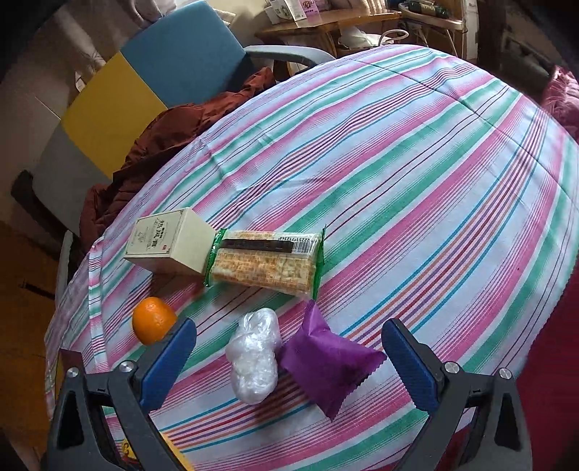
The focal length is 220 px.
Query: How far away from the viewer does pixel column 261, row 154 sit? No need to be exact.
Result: about 26 centimeters
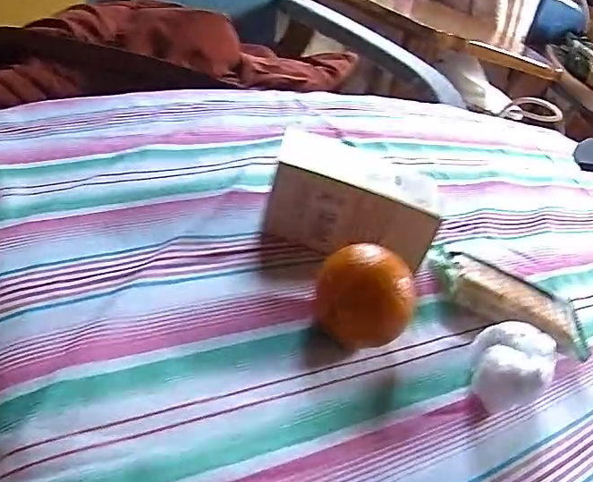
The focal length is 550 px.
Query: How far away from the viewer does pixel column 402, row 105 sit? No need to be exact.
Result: about 60 centimeters
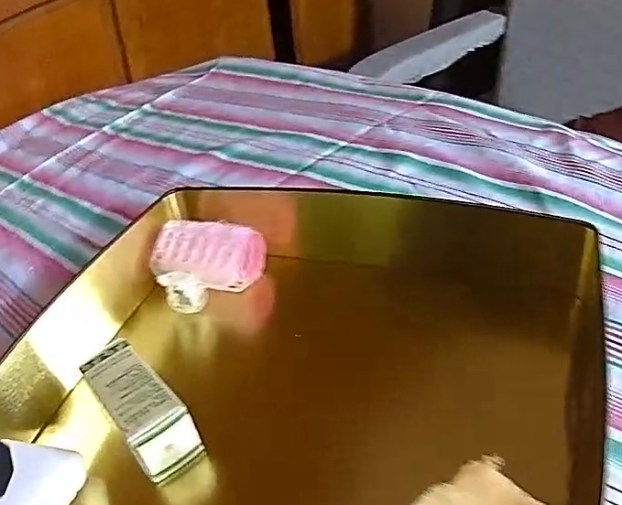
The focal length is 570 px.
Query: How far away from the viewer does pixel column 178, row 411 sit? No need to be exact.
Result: about 24 centimeters
